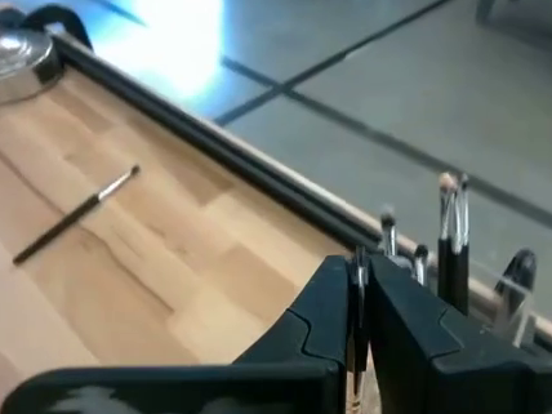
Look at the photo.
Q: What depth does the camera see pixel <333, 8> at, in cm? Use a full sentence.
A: Pixel <333, 8> lies at roughly 275.0 cm from the camera.
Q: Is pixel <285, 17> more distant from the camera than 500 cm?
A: No
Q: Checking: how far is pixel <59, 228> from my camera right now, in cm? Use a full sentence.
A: The range from the camera to pixel <59, 228> is 37.6 cm.
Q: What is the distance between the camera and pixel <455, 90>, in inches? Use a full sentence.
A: The depth of pixel <455, 90> is 79.2 in.
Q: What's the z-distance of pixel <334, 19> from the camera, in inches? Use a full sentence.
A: Looking through the camera, pixel <334, 19> is about 103.2 in away.
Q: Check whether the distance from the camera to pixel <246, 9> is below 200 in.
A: Yes
